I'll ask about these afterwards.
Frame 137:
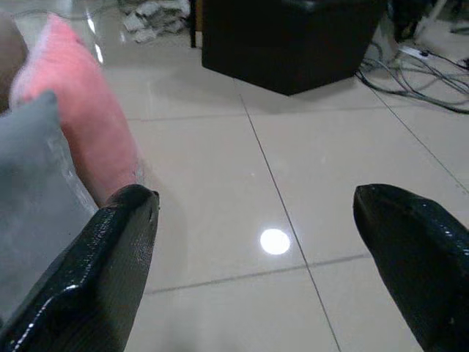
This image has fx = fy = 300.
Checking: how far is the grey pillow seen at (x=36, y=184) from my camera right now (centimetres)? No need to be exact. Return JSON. {"value_cm": 35}
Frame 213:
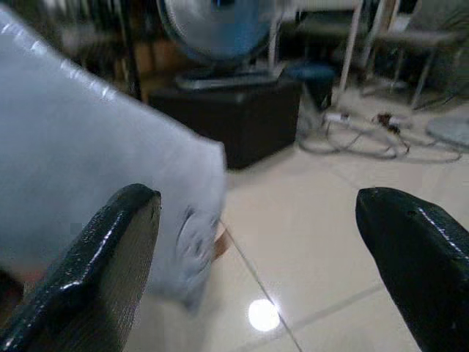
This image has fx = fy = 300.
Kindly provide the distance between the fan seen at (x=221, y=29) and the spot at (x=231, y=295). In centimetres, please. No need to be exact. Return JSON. {"value_cm": 83}
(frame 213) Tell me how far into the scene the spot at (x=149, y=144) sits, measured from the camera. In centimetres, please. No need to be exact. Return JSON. {"value_cm": 29}
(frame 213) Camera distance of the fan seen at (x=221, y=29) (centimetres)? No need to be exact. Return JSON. {"value_cm": 100}
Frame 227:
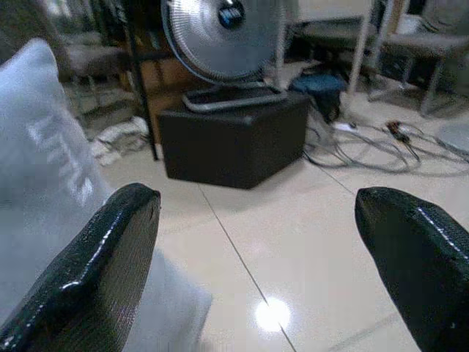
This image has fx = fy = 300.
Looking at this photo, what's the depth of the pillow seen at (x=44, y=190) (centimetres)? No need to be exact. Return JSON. {"value_cm": 22}
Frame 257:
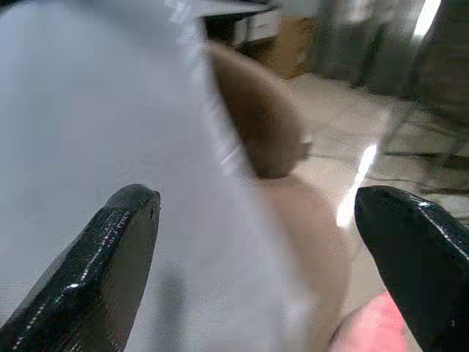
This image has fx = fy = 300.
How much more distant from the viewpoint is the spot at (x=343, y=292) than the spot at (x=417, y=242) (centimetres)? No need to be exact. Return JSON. {"value_cm": 44}
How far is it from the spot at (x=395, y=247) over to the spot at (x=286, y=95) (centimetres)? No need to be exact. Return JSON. {"value_cm": 64}
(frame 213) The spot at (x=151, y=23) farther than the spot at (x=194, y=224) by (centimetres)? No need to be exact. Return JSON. {"value_cm": 83}
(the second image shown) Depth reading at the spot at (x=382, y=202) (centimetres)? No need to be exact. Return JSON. {"value_cm": 9}
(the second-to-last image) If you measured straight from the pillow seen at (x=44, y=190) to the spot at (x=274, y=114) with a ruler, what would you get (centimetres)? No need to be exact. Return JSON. {"value_cm": 89}
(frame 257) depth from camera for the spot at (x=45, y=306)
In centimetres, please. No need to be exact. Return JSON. {"value_cm": 5}
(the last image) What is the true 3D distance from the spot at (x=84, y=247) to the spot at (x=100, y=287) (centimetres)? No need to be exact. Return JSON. {"value_cm": 1}
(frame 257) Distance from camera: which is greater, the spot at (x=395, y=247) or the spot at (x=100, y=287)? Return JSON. {"value": "spot at (x=395, y=247)"}
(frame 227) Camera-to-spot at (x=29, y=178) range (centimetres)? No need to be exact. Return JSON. {"value_cm": 21}
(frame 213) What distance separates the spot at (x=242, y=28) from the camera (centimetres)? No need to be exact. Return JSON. {"value_cm": 101}
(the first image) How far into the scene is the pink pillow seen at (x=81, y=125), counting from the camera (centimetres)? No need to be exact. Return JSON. {"value_cm": 47}
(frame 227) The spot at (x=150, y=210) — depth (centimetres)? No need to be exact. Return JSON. {"value_cm": 9}
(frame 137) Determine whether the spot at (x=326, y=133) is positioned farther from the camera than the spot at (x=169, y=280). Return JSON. {"value": true}
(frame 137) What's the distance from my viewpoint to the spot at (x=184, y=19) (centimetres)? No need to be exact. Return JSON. {"value_cm": 129}
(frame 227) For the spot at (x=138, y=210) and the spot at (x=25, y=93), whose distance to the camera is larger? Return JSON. {"value": "spot at (x=25, y=93)"}
